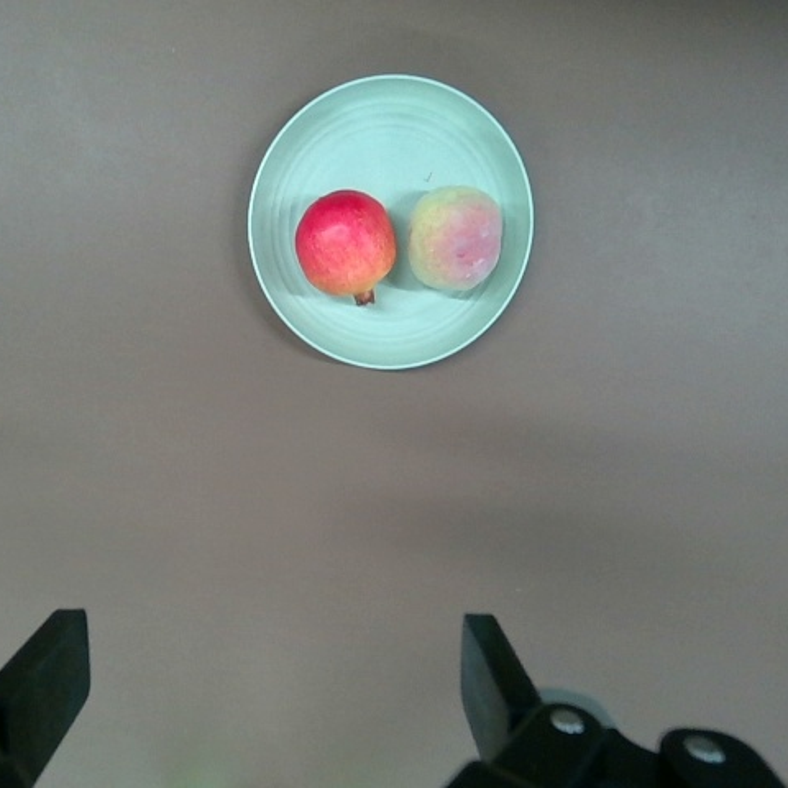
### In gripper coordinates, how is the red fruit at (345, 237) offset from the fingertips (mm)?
right by 30 mm, up by 138 mm, forward by 305 mm

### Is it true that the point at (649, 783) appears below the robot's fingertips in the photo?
yes

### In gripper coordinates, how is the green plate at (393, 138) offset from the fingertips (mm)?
right by 70 mm, up by 224 mm, forward by 369 mm

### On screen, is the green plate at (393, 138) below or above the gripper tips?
above

